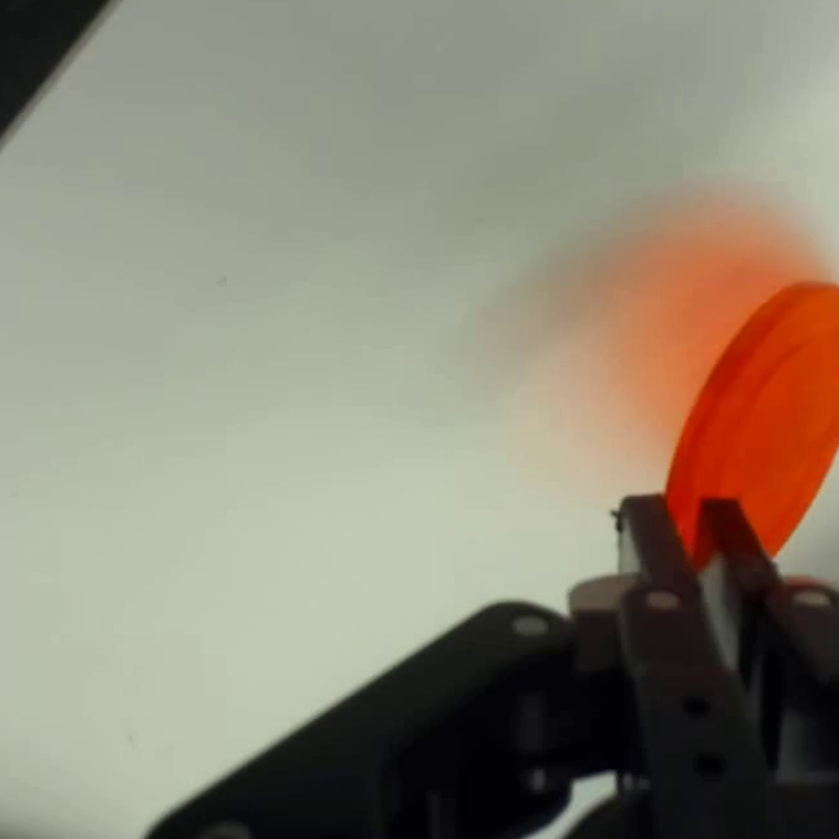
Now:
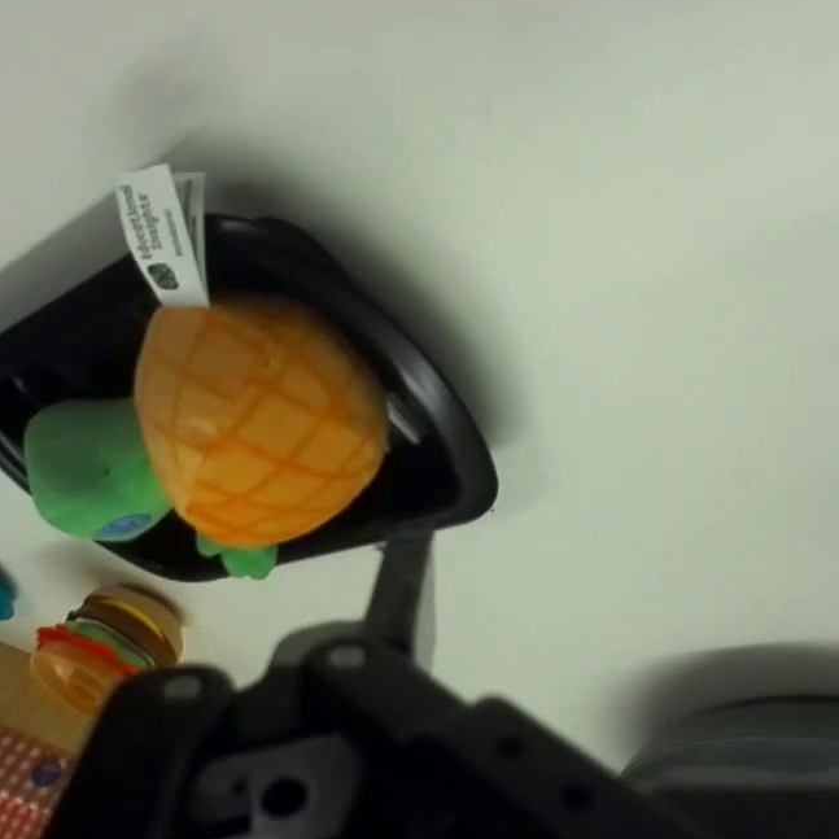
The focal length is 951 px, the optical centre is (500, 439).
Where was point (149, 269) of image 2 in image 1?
out of view
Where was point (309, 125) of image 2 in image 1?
out of view
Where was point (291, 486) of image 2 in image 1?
out of view
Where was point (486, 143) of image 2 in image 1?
[136, 763]
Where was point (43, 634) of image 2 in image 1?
out of view
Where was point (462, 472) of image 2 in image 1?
out of view
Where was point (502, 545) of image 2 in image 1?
out of view
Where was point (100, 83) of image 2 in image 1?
out of view
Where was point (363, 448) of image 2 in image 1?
out of view
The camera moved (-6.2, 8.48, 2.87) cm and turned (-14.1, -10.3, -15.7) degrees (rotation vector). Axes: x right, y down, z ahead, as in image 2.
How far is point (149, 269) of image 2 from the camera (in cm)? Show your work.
Same point in image 1: out of view, so can't triangulate
Depth ≈ 28.9 cm
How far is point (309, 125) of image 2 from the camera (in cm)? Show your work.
Same point in image 1: out of view, so can't triangulate
Depth ≈ 29.0 cm
